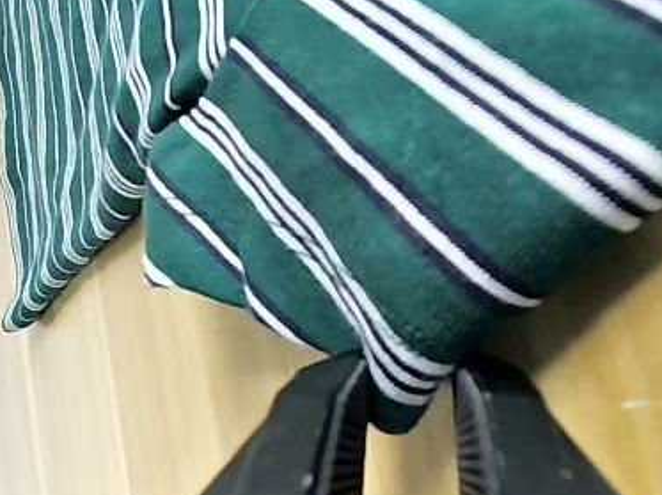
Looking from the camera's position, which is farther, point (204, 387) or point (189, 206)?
point (204, 387)

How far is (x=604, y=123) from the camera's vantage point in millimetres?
67

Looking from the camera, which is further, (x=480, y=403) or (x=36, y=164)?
(x=36, y=164)

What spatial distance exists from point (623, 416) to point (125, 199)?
7.23 inches

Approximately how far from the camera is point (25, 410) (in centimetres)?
34.5

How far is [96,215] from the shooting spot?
232 millimetres

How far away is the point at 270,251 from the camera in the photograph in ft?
0.357

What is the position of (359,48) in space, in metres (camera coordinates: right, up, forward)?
(0.005, 0.032, 0.090)

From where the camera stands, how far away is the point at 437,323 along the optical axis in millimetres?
75

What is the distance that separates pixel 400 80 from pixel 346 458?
0.058 metres

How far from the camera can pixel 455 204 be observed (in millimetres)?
77

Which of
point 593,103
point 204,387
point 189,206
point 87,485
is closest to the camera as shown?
point 593,103

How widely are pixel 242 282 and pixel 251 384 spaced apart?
5.4 centimetres

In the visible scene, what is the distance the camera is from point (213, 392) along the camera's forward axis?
0.176 m

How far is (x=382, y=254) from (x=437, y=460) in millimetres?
55

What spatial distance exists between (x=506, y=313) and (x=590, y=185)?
0.021m

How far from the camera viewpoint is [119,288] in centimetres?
23.6

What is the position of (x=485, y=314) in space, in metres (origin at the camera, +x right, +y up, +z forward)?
(0.022, -0.009, 0.073)

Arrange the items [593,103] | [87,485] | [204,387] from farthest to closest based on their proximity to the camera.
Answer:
[87,485]
[204,387]
[593,103]

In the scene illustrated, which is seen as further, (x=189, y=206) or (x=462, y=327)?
(x=189, y=206)

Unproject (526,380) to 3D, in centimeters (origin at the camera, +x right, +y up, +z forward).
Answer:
(2.9, -2.0, 7.5)

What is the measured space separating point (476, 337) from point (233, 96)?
0.214 ft

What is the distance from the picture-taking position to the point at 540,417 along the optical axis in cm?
6.5
